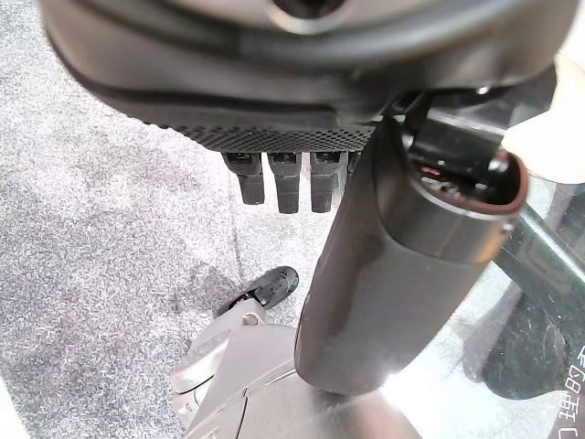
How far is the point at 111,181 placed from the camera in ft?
1.871

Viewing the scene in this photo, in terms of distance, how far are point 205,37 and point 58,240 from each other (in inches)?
26.29

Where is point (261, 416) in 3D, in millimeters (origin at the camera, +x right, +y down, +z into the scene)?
(-18, 80, 121)

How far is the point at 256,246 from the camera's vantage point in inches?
23.31

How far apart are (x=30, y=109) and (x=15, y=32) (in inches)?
8.41

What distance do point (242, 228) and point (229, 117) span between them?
0.544m

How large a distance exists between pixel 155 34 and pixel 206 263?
562 millimetres

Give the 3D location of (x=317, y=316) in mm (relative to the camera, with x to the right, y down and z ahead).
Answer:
(4, 26, 85)

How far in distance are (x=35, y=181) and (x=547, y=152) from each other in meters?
0.845

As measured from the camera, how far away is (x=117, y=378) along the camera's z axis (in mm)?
504

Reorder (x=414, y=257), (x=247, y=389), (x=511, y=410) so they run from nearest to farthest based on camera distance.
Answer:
(x=414, y=257)
(x=247, y=389)
(x=511, y=410)

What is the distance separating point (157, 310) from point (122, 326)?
0.064m

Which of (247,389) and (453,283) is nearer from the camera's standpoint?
(453,283)

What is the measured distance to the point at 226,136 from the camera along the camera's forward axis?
0.081m

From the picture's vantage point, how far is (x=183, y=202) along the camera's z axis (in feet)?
1.922

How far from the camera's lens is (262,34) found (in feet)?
0.148

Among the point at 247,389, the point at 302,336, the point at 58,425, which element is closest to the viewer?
the point at 302,336

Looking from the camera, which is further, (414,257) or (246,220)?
(246,220)

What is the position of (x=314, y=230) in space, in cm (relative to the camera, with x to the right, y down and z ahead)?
(2.3, -0.1, 62.1)

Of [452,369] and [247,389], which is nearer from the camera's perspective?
[247,389]

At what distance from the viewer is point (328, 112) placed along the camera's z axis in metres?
0.061

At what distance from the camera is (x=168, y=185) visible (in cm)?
58.8

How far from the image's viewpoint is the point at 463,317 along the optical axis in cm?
64.0
